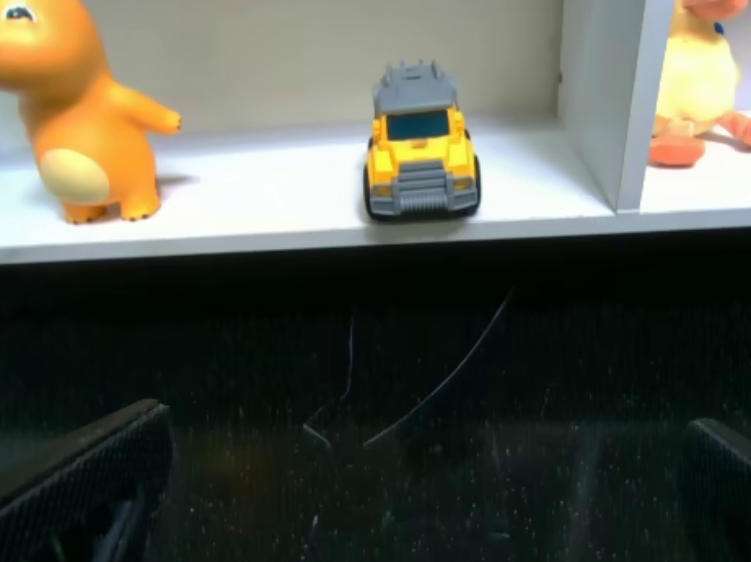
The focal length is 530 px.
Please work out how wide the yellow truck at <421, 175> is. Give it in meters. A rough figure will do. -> 0.05 m
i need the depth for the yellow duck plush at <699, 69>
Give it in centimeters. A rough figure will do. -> 32 cm
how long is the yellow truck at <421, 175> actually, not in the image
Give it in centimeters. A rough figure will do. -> 8 cm
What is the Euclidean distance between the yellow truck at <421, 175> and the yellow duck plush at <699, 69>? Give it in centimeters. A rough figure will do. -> 20 cm
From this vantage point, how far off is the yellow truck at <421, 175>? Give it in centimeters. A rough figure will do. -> 27 cm
